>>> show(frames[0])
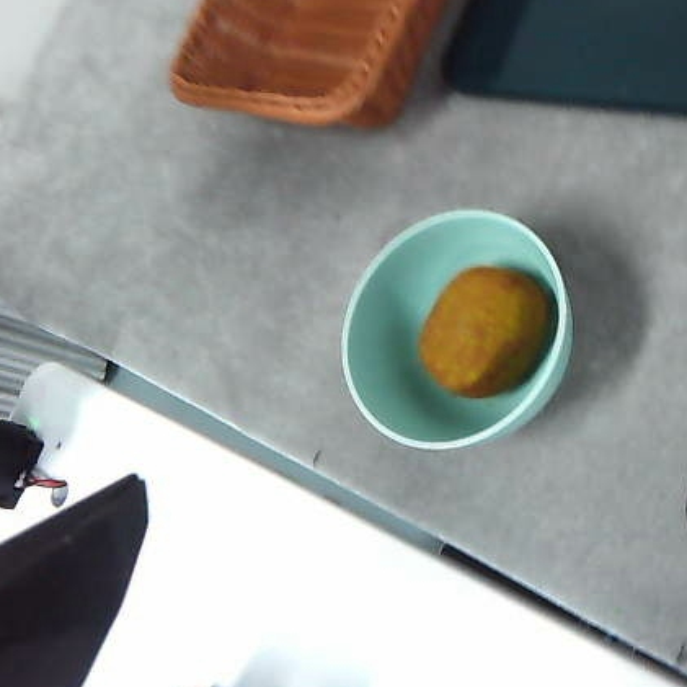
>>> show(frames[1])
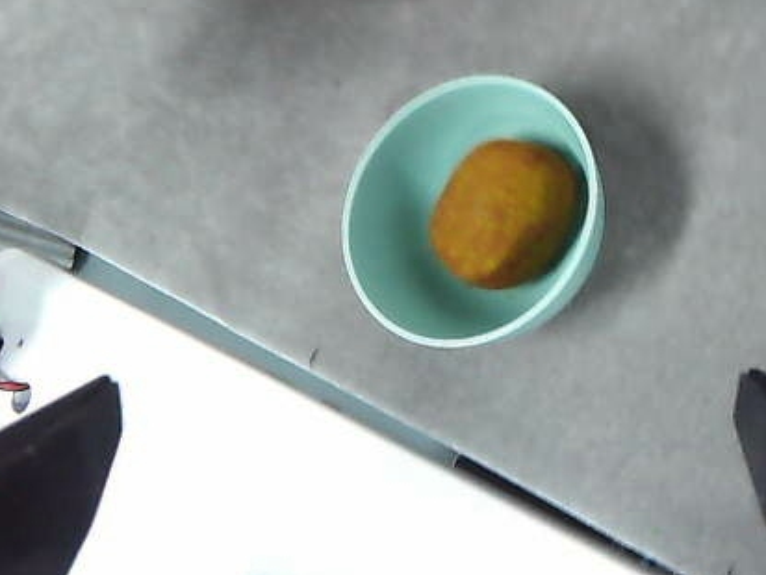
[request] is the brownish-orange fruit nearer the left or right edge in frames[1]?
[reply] Right.
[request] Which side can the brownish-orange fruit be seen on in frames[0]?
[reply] Right.
